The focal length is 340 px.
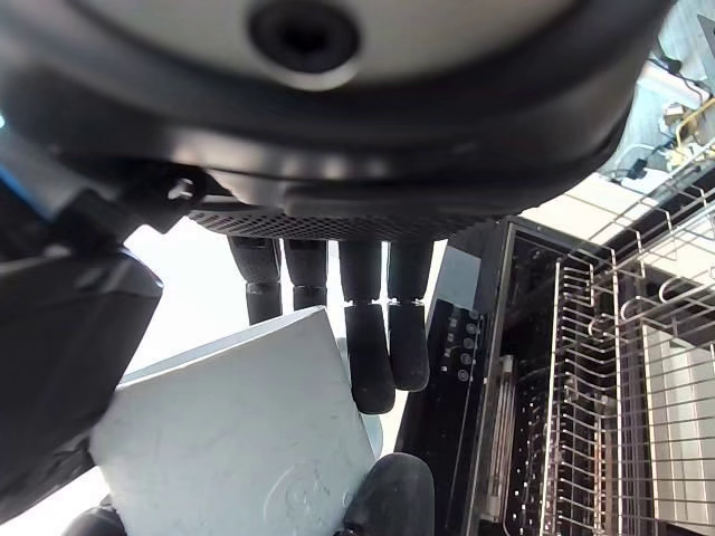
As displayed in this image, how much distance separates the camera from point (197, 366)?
0.081 metres

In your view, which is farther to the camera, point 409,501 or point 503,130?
point 409,501

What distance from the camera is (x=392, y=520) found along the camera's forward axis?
100 millimetres

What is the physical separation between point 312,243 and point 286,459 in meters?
0.075

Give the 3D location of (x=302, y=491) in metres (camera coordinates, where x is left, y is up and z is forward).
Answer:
(0.015, -0.058, 0.095)

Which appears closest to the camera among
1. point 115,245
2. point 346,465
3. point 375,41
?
point 375,41

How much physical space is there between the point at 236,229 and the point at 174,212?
33mm

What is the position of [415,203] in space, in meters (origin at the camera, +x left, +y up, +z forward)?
(-0.012, 0.015, 0.066)

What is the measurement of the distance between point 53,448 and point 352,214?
0.073 meters

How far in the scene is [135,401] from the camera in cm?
7.6

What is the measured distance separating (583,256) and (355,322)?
1.848 feet

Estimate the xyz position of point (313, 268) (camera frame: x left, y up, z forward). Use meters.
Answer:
(0.018, 0.006, 0.143)

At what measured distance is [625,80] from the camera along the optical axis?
46 millimetres

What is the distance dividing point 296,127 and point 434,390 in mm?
437

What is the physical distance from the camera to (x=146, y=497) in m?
0.078

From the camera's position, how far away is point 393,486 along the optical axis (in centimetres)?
10.6

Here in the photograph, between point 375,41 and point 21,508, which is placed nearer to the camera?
point 375,41

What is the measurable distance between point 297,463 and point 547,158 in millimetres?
94

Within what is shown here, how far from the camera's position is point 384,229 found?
0.094 metres

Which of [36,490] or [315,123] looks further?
[36,490]

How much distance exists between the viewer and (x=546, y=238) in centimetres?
57.0

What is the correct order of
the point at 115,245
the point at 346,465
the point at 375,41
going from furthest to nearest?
1. the point at 346,465
2. the point at 115,245
3. the point at 375,41

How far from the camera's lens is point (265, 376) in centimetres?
9.1
